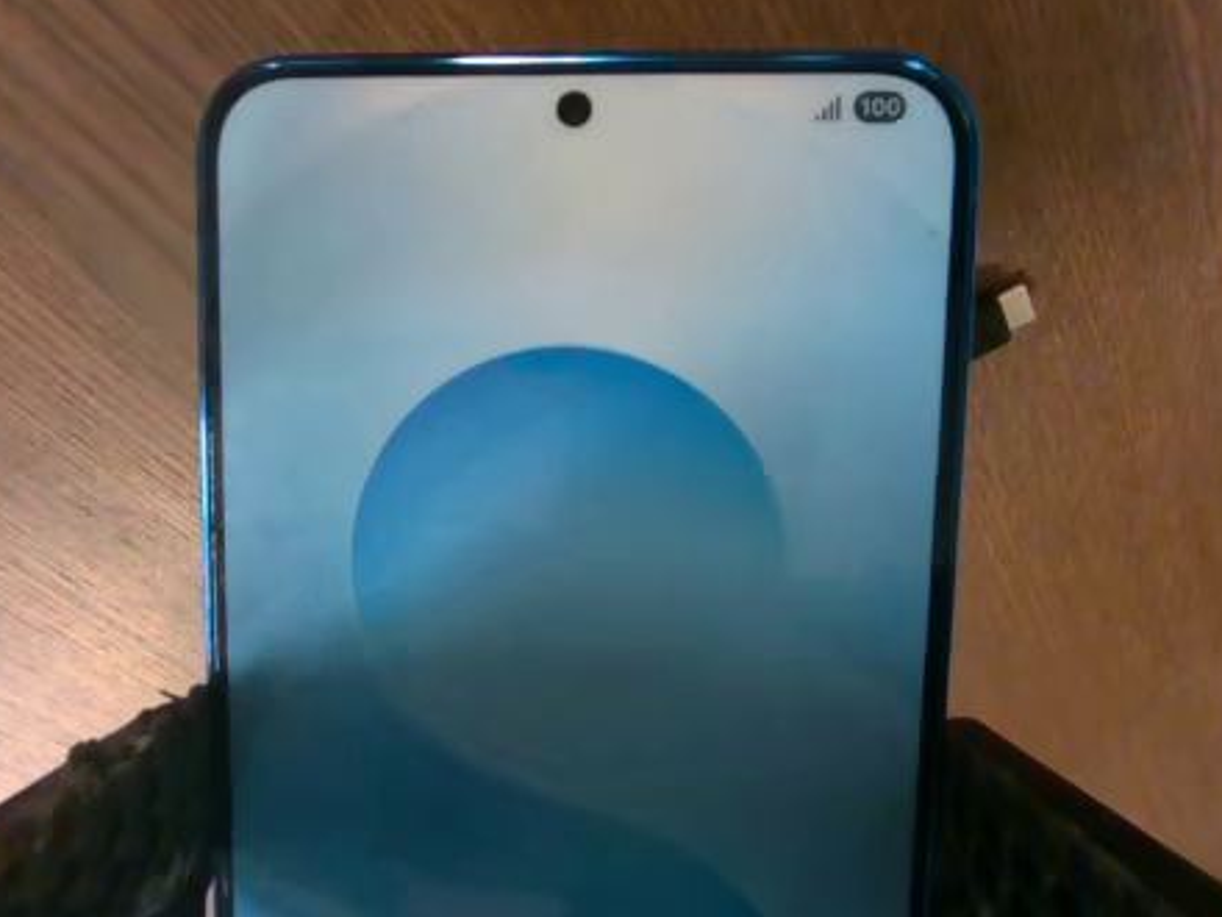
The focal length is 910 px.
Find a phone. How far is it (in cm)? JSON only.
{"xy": [590, 293], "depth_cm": 7.6}
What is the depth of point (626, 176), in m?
0.074
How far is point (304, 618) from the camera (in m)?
0.083
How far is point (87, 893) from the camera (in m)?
0.070
